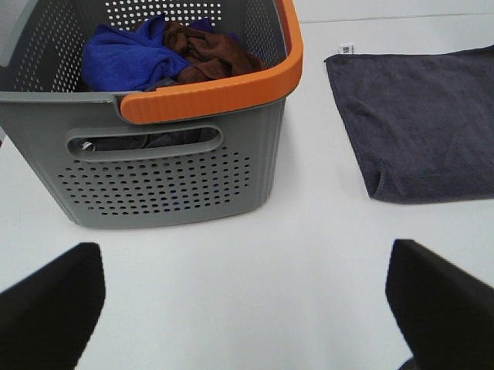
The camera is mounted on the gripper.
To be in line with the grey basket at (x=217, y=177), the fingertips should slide 2.3 centimetres left.
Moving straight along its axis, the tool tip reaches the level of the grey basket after 22.3 centimetres.
